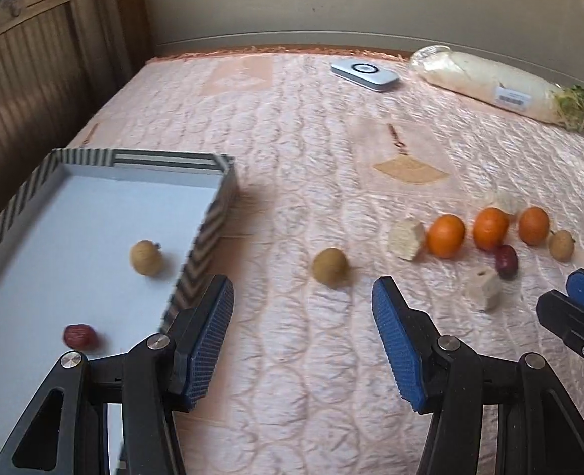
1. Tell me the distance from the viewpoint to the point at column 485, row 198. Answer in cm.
Estimated at 25 cm.
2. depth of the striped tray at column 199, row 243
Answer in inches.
7 in or so.
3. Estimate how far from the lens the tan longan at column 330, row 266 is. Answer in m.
The camera is 0.19 m from the tan longan at column 330, row 266.
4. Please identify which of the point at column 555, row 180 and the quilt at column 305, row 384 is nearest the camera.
Closer: the quilt at column 305, row 384
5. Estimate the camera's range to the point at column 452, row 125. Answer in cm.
33 cm or so.
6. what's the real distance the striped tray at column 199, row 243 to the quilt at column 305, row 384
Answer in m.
About 0.11 m apart.
